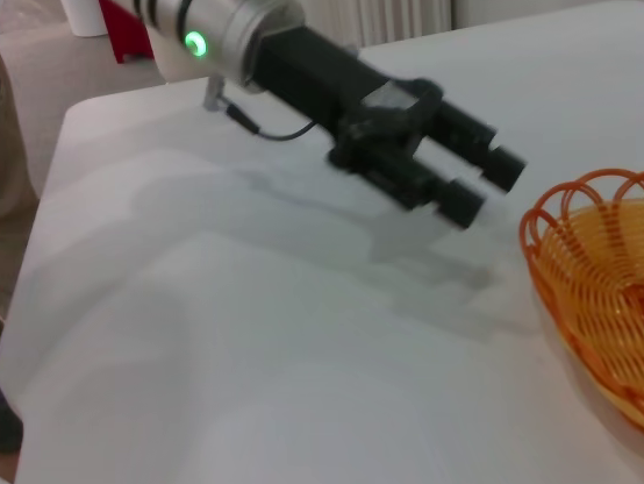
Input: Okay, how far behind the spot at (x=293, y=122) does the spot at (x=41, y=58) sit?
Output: 260.3 centimetres
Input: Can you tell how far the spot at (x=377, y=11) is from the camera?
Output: 186.0 centimetres
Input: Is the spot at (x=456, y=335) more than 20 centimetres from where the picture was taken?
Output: yes
